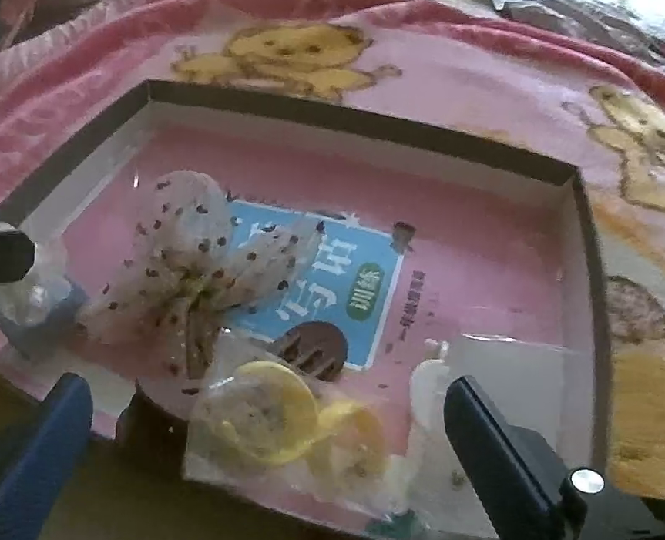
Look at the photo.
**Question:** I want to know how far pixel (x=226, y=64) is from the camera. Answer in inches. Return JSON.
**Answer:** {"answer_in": 15.4}

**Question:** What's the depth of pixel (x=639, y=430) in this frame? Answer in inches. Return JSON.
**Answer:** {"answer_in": 7.4}

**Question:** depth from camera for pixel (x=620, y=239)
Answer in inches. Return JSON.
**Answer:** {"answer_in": 10.8}

